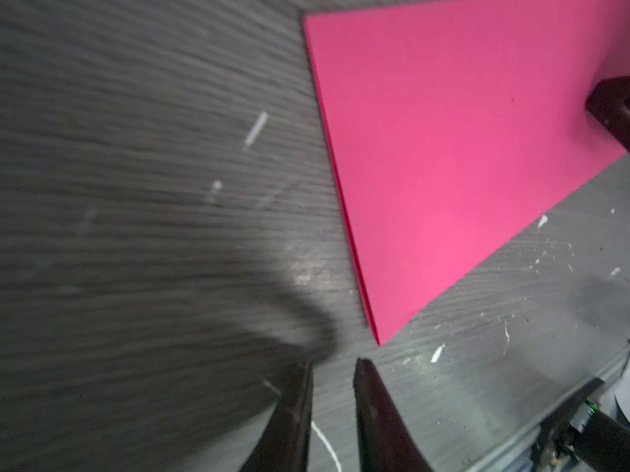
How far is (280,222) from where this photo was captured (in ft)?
0.25

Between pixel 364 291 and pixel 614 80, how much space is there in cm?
15.5

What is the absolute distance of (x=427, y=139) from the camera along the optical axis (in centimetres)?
8.8

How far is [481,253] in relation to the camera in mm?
130

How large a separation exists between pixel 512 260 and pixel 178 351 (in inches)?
6.77

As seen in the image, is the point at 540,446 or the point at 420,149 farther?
the point at 540,446

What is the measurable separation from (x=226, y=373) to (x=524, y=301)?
0.20m

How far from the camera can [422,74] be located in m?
0.08

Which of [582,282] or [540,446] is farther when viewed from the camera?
[540,446]

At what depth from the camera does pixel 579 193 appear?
17.1 cm

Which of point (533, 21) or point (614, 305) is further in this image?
point (614, 305)

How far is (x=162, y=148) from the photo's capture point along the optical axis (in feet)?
0.19

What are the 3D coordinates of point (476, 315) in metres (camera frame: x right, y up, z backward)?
(0.093, -0.043, -0.149)

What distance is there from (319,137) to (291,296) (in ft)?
0.15

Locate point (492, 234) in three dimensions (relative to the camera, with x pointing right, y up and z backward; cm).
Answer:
(9.0, 0.1, -13.0)

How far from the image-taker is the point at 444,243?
11.3cm

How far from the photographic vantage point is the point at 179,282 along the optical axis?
6.9 cm

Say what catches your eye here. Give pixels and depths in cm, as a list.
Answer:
- paper (455, 142): 9.5 cm
